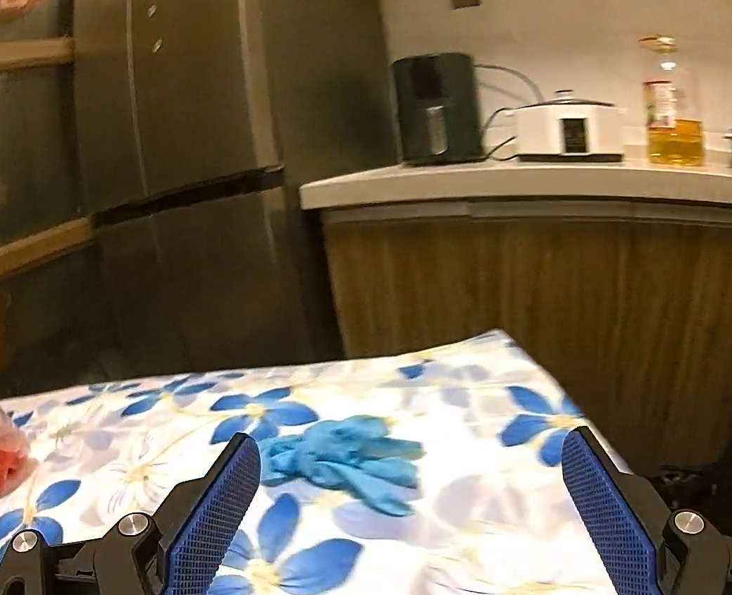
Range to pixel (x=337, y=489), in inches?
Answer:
9.8
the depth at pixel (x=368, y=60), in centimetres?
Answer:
111.4
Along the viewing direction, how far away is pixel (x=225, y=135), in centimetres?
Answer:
75.9
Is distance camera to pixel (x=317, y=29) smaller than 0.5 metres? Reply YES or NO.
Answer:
NO
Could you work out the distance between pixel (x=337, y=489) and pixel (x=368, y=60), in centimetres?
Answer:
118.5
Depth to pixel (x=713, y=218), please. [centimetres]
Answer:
55.2
